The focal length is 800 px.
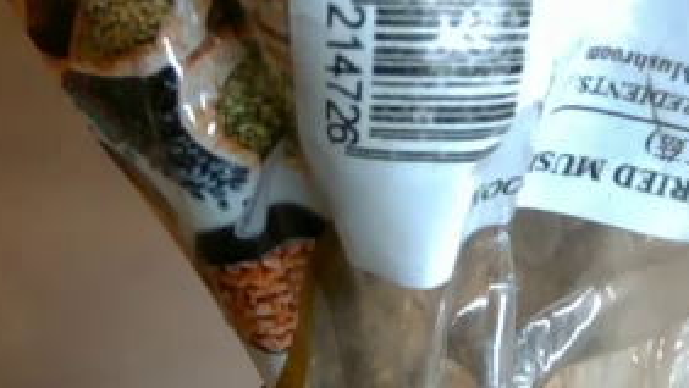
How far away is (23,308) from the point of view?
1.706 ft

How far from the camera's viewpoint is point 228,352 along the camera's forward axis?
1.813 ft

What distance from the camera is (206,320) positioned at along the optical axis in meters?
0.556

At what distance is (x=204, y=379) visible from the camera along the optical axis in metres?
0.541

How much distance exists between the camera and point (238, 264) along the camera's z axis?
81mm

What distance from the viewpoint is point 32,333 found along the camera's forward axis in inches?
20.34
